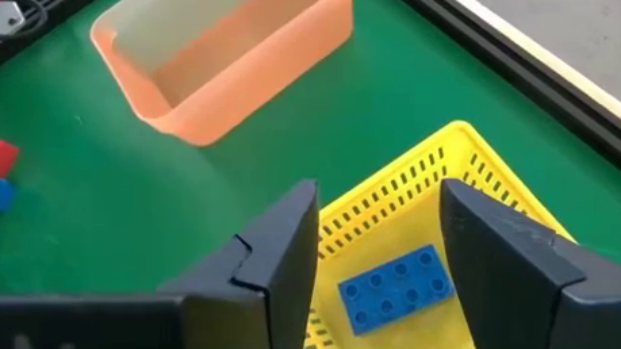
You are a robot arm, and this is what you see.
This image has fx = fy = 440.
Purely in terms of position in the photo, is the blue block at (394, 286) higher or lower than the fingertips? lower
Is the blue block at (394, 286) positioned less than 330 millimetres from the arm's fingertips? yep
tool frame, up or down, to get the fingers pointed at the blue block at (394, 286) down
